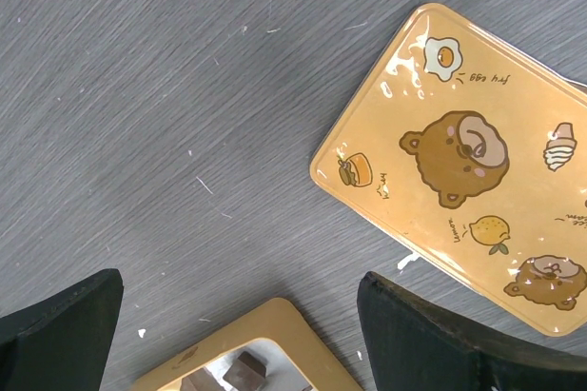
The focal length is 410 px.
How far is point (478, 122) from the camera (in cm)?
22.1
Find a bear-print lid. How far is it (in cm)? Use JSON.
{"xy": [479, 154], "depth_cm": 22.7}
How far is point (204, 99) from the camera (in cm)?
27.1
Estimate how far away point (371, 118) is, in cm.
23.5
